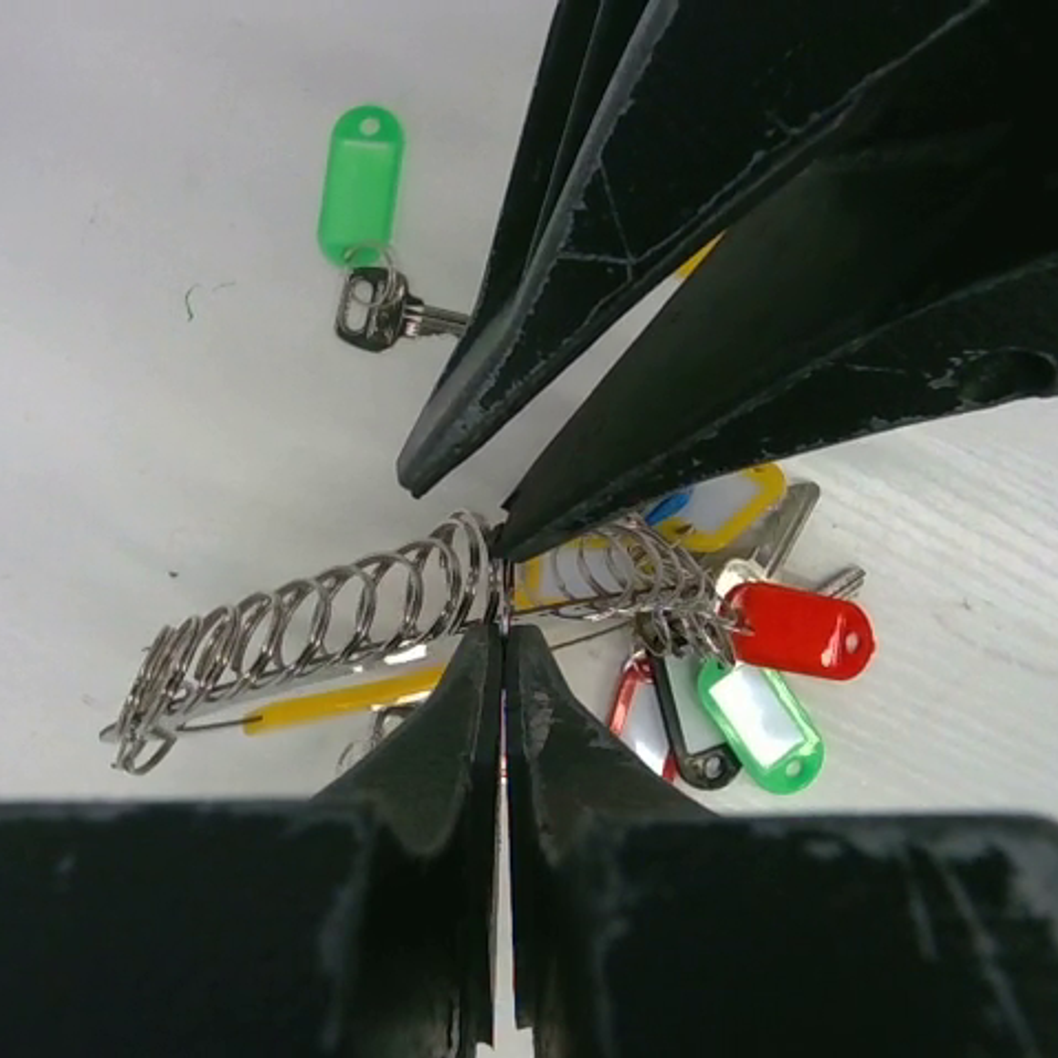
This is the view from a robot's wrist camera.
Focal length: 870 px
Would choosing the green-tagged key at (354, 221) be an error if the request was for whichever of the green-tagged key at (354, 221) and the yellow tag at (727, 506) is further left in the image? no
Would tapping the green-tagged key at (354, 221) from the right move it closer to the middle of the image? no
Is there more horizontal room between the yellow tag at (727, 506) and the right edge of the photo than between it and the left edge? no
